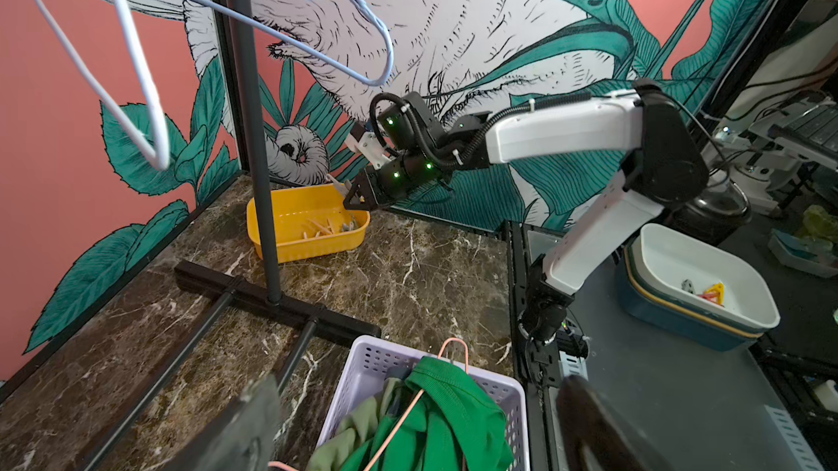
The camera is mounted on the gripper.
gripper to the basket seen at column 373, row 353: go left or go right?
Horizontally, the basket seen at column 373, row 353 is offset from the gripper to the left.
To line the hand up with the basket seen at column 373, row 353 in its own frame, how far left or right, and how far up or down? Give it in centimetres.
The sideways and vertical offset from the gripper's axis to the basket seen at column 373, row 353 is 6.0 centimetres to the left and 33.1 centimetres down.
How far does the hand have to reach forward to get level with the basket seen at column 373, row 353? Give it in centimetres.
Ignoring sideways offset, the basket seen at column 373, row 353 is ahead of the fingertips along the gripper's axis by 29.0 centimetres.
